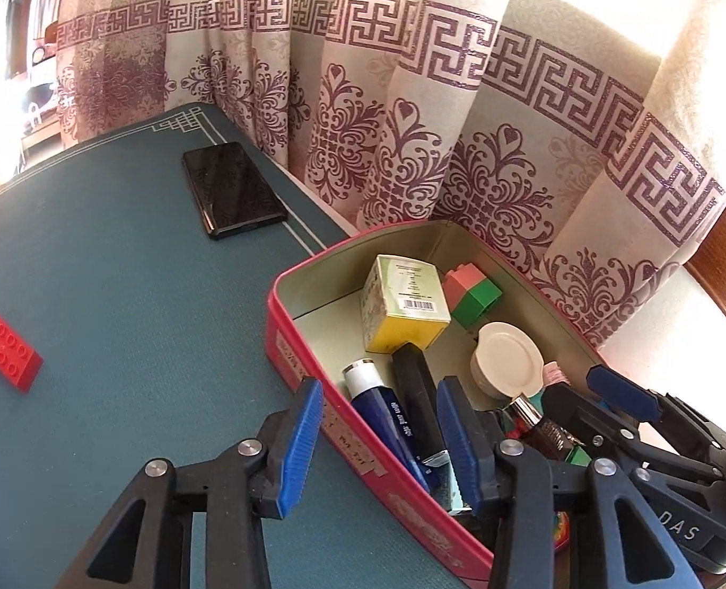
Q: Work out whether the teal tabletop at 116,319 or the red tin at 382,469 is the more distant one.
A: teal tabletop
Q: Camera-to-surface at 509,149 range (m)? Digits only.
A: 0.198
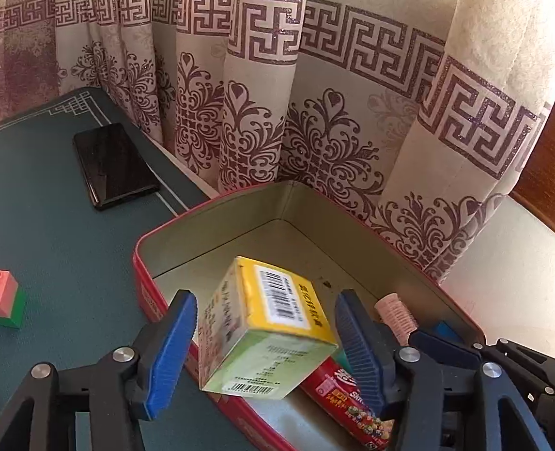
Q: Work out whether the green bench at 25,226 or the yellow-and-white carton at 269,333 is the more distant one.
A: green bench
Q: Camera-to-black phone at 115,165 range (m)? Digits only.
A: 0.309
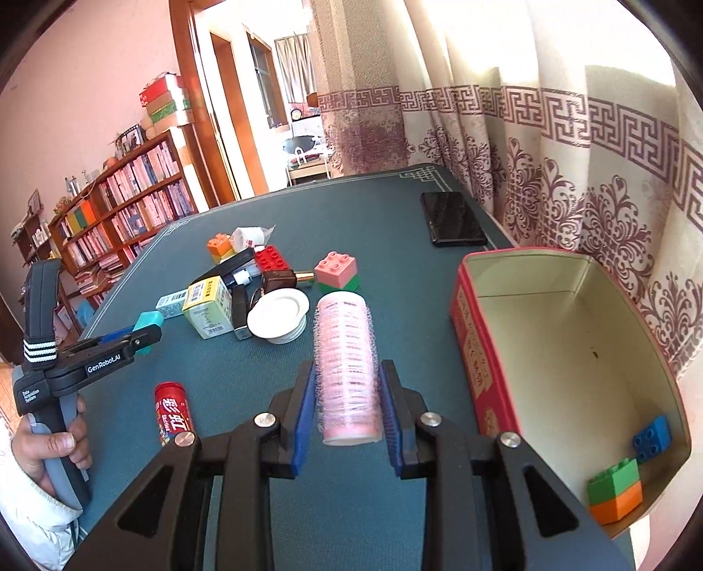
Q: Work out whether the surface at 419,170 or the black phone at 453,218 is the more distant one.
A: surface at 419,170
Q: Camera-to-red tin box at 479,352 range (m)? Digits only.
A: 0.170
